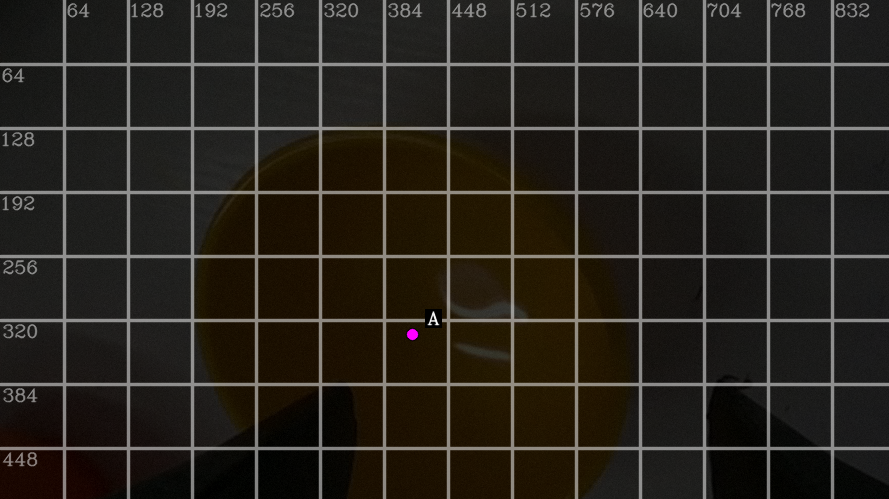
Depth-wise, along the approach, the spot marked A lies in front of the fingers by 0.063 meters.
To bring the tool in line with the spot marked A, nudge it left.
